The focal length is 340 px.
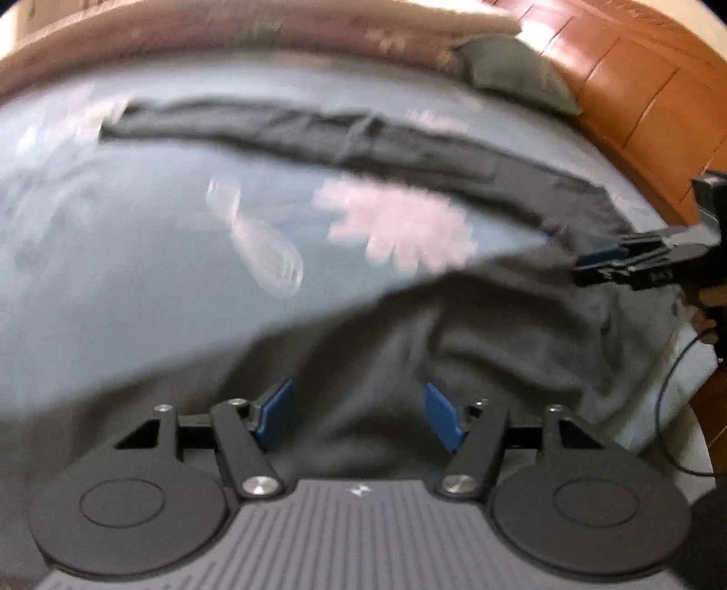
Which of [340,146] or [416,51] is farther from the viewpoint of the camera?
[416,51]

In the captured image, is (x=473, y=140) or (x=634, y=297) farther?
(x=473, y=140)

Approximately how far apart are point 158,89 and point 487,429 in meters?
0.61

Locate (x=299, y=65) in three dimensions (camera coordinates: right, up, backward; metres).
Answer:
(-0.126, 0.501, -0.566)

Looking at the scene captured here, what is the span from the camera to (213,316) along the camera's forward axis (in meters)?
0.19

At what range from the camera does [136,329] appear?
172 millimetres

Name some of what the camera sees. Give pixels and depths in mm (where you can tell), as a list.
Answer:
- pinkish-brown quilt [226, 32]: 594 mm
- glossy orange-brown wooden headboard [636, 91]
- dull green pillow [513, 73]: 741 mm
- big pale pink flower [400, 226]: 286 mm

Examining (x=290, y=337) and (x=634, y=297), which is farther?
(x=634, y=297)

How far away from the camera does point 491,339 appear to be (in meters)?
0.22

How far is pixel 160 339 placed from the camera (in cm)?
17.3

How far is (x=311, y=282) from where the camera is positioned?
0.737 ft

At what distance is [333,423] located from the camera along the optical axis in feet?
0.54

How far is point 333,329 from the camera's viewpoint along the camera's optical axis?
7.82 inches

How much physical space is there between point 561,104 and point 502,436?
118.6 cm

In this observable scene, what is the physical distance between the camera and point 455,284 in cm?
24.7

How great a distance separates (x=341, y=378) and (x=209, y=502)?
133mm

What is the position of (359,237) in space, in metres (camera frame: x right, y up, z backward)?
(-0.001, 0.055, -0.264)

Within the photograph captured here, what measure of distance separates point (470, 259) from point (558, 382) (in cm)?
12.8
